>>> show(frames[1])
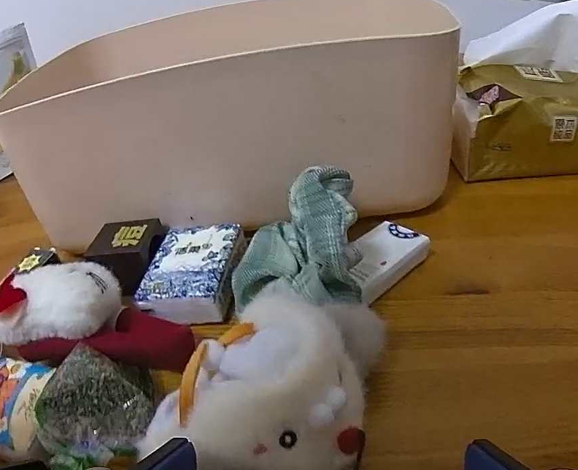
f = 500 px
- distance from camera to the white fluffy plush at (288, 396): 0.15 m
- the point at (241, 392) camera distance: 0.16 m
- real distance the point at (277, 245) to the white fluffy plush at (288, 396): 0.12 m
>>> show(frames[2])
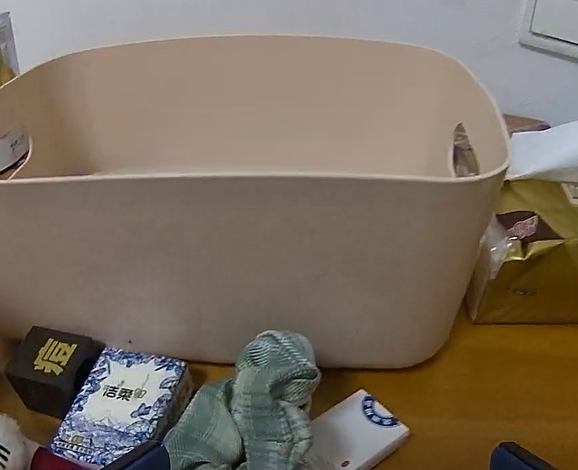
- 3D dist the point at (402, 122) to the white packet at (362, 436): 0.23 m
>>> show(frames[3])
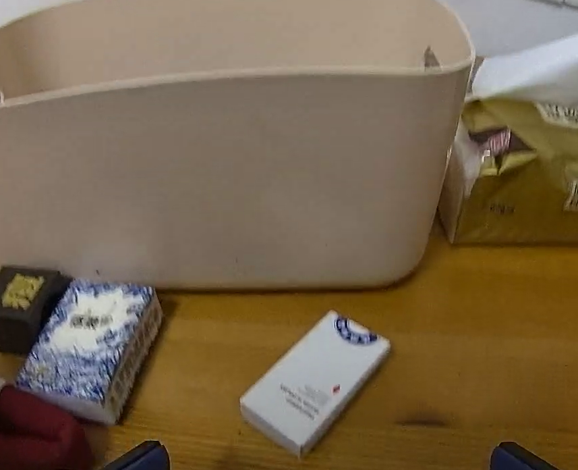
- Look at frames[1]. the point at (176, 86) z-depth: 0.24 m
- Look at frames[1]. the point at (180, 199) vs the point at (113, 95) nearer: The point at (113, 95)
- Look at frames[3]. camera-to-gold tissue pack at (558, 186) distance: 0.24 m
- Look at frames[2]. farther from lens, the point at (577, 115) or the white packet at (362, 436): The point at (577, 115)
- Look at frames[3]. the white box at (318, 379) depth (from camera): 0.19 m
